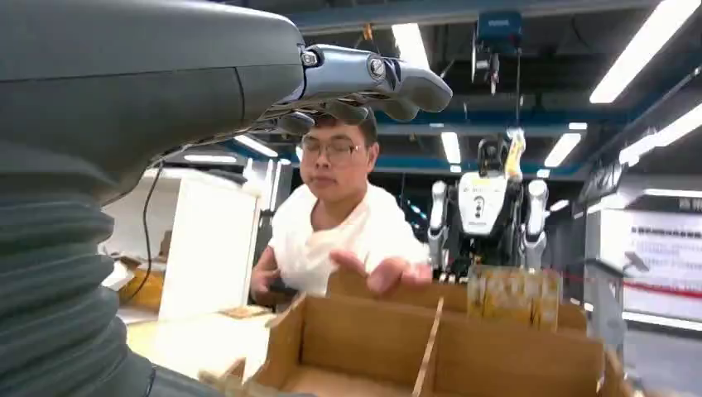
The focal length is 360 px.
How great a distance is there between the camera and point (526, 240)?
173.5cm

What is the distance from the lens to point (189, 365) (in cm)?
38.9
